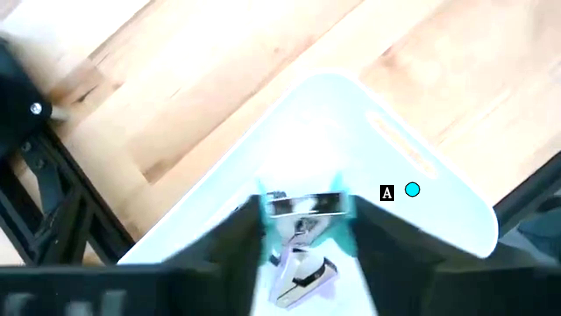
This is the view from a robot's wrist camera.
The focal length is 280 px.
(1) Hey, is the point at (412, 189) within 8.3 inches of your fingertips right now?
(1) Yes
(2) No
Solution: 1
